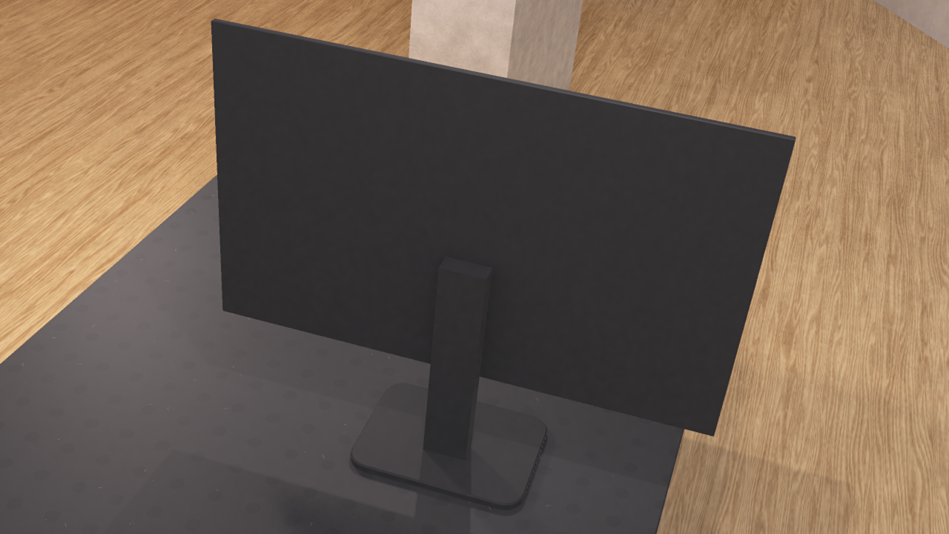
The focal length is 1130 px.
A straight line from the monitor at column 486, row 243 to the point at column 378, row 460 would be 0.3 m long.
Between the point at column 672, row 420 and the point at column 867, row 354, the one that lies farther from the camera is the point at column 867, row 354.
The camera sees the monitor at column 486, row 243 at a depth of 1.2 m.
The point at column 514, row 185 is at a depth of 1.2 m.
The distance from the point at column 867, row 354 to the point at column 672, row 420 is 1.6 m.
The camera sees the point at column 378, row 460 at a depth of 1.4 m.
